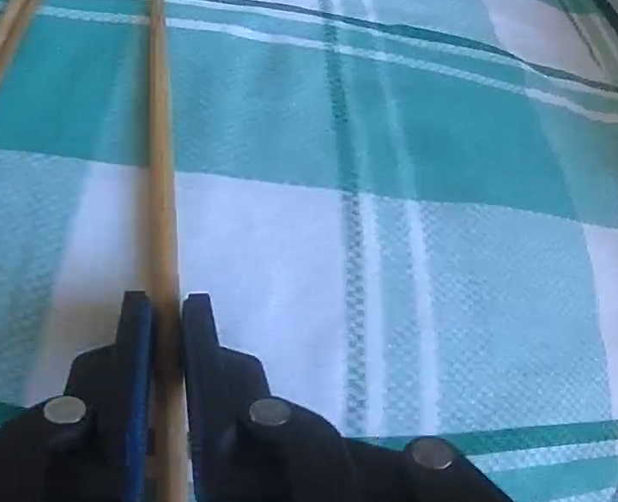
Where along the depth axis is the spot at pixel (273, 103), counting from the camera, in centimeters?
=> Somewhere near 17.7 centimeters.
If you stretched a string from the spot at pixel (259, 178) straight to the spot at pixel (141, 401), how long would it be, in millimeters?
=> Just about 92 millimeters.
